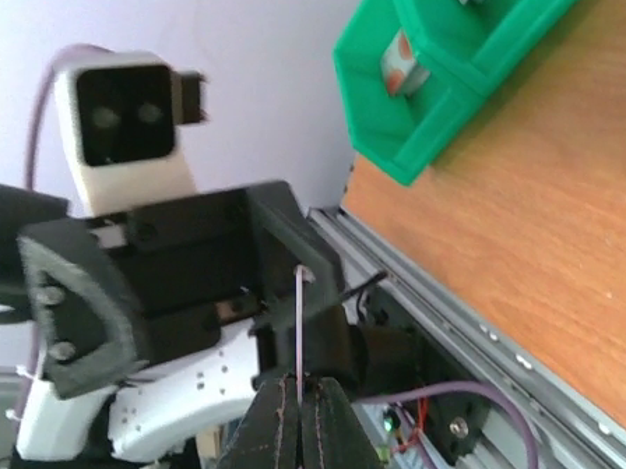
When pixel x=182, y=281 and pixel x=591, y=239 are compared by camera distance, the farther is pixel x=591, y=239.
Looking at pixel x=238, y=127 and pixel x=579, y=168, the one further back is pixel x=238, y=127.
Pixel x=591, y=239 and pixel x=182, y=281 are 0.271 metres apart.
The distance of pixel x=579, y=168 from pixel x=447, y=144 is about 0.151 metres.
